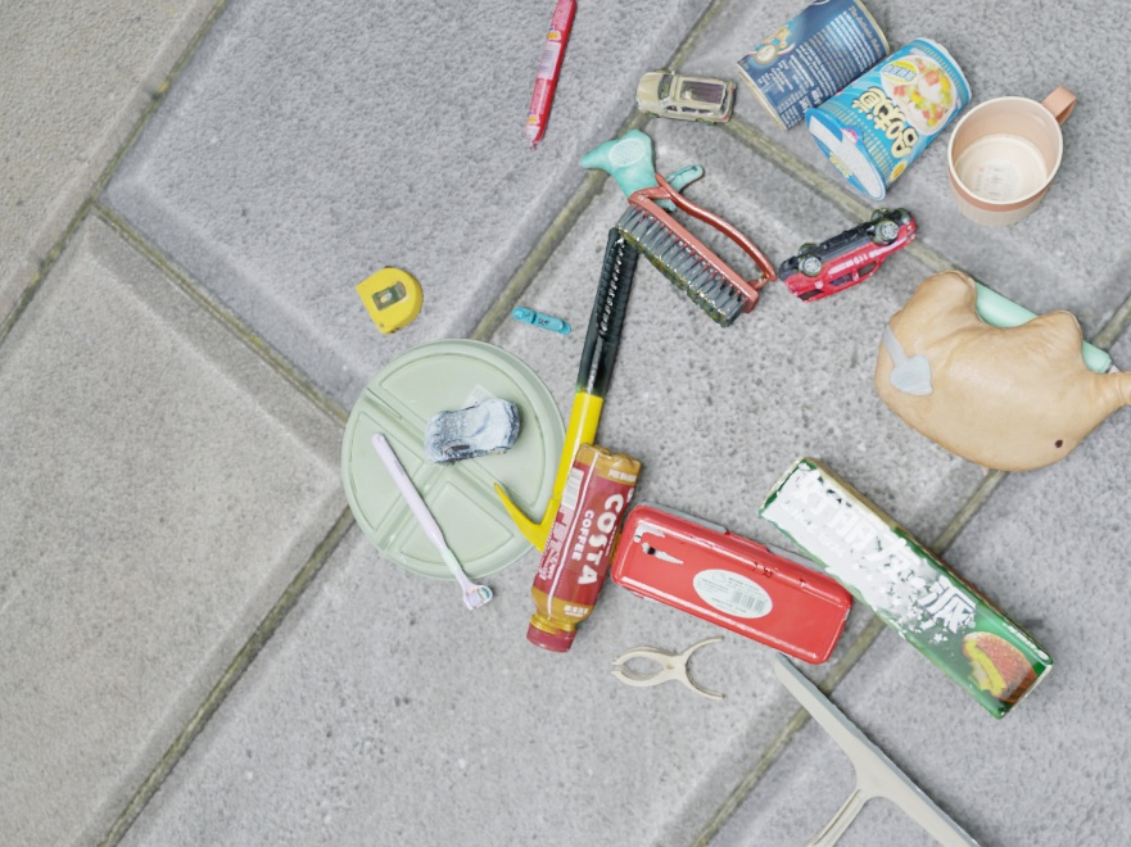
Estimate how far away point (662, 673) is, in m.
1.01
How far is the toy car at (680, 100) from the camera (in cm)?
105.8
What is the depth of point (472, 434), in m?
1.03
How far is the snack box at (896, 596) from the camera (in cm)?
94.0
